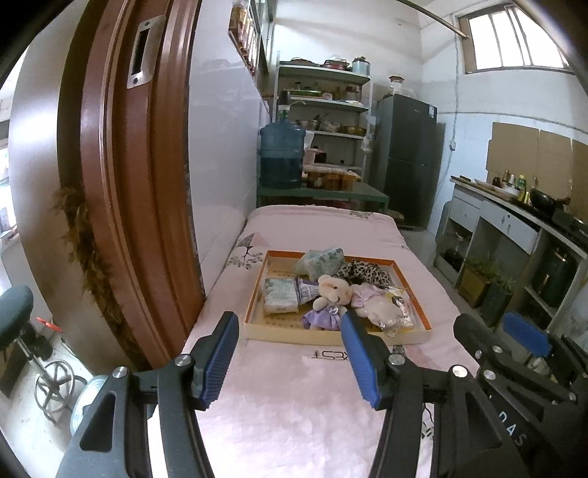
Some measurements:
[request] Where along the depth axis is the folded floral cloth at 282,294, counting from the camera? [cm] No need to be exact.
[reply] 38
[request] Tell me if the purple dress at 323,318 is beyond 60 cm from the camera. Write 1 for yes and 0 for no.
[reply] 0
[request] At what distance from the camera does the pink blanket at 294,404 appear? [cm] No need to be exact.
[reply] 23
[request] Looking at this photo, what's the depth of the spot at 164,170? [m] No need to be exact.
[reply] 0.23
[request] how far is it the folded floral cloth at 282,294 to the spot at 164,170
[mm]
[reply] 263
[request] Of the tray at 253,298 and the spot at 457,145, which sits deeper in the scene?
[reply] spot at 457,145
